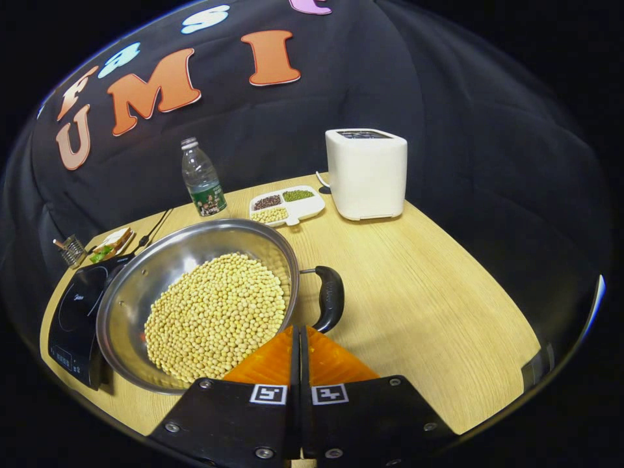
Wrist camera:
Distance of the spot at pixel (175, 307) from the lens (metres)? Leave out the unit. 0.214
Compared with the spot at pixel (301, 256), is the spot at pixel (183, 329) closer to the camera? Yes
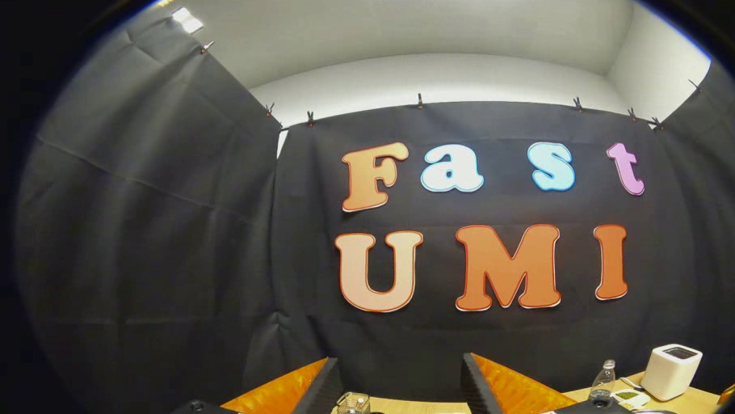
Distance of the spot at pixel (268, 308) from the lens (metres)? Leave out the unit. 0.842
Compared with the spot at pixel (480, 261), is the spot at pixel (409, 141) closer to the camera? No
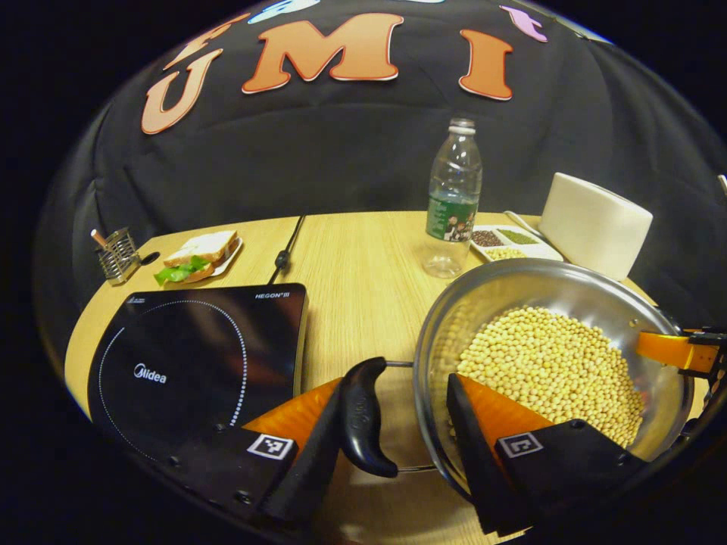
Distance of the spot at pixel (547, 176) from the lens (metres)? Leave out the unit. 0.518
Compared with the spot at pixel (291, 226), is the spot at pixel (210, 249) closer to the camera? Yes
